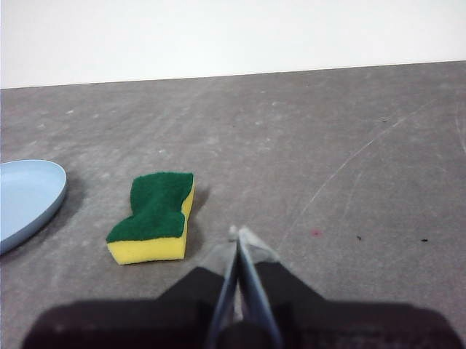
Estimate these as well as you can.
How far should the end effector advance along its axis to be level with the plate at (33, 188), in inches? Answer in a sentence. Counting only the direction the gripper points, the plate at (33, 188) is ahead of the jaw tips by 10.8 in.
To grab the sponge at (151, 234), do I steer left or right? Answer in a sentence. With respect to the fingers, the sponge at (151, 234) is located on the left.
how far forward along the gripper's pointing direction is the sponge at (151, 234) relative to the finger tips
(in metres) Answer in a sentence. Projected onto the approach axis, the distance from the fingertips to the sponge at (151, 234) comes to 0.130 m.
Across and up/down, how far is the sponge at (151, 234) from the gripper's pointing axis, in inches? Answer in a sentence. The sideways and vertical offset from the gripper's axis to the sponge at (151, 234) is 3.0 in left and 3.1 in down.
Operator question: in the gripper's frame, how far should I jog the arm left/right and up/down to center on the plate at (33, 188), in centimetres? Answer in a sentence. The alignment correction needed for the plate at (33, 188) in gripper coordinates is 26.3 cm left and 9.9 cm down.
